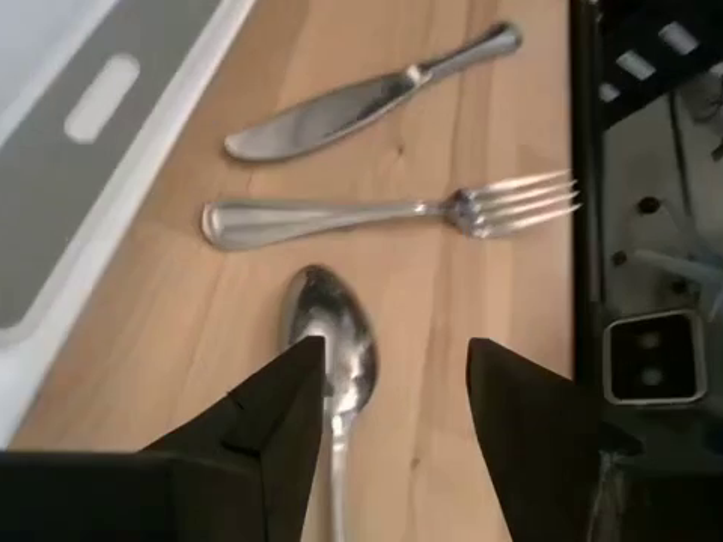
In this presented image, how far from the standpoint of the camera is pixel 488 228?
10.02 inches

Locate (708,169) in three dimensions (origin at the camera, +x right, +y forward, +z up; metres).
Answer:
(1.464, 2.123, 0.430)

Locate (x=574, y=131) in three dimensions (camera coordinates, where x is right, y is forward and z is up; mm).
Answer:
(142, 332, 93)

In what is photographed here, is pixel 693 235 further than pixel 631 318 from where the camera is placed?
Yes

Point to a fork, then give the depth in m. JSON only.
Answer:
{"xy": [393, 214], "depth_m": 0.227}

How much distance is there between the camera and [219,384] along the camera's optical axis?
164mm

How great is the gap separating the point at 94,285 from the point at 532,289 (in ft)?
0.675

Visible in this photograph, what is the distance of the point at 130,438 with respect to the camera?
0.477 feet

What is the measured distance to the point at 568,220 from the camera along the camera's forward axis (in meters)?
0.295

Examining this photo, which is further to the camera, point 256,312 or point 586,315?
point 586,315

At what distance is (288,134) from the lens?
0.211m

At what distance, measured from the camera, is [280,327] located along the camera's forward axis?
18.2 cm

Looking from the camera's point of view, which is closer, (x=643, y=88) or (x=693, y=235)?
(x=643, y=88)

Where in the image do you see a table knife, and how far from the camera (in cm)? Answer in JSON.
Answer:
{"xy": [363, 97], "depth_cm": 24.1}

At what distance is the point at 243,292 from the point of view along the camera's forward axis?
7.05 inches

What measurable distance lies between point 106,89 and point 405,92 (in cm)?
14.4

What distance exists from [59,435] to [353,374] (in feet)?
0.330

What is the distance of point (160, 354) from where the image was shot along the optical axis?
15.8cm

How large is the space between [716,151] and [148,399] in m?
2.680
